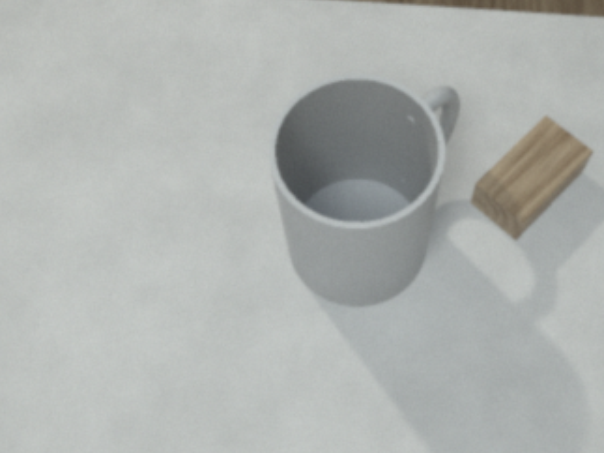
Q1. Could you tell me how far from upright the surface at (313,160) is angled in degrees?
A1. 0

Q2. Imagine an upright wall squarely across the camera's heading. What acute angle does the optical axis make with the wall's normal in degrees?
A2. 66

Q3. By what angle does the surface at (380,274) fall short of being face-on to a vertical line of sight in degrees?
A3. 90

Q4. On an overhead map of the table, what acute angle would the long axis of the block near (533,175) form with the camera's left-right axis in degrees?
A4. 44

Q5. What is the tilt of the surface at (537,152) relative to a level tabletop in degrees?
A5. 0

